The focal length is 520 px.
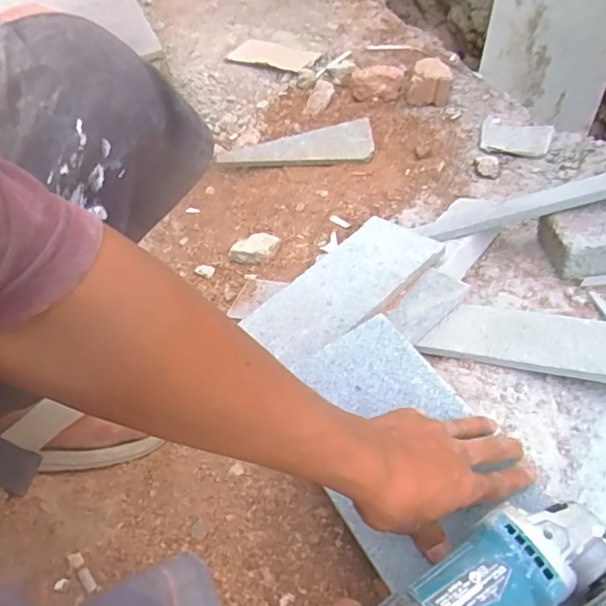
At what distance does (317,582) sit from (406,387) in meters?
0.19

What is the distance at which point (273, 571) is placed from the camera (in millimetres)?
463

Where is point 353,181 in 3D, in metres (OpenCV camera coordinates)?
(0.092, -0.223, 0.949)

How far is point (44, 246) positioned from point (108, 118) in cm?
11.6

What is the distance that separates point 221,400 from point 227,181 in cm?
76.0

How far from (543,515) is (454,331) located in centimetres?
27.7

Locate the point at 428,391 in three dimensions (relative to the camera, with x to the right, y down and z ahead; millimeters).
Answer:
(119, 85, 493)

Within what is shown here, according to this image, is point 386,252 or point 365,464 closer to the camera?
point 365,464

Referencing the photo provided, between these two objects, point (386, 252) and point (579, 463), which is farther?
point (386, 252)

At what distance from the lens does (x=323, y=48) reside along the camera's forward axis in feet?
4.14

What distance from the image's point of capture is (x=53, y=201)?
22.7 cm

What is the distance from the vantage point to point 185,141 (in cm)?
36.2

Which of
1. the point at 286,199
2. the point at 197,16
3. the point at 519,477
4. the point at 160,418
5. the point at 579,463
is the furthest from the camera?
the point at 197,16

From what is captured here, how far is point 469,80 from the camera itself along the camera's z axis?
43.89 inches

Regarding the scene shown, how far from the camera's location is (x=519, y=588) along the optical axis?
329 mm

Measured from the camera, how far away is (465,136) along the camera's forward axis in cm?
98.4

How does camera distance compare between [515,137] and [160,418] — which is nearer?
[160,418]

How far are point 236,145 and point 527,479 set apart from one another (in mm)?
817

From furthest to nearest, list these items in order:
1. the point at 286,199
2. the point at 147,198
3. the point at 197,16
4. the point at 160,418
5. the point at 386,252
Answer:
the point at 197,16, the point at 286,199, the point at 386,252, the point at 147,198, the point at 160,418

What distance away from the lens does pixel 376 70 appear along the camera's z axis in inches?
42.64

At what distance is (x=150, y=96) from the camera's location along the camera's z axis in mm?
320

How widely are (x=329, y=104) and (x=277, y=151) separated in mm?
193

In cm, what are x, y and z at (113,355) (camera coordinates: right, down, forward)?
(-8.6, 2.4, 23.6)
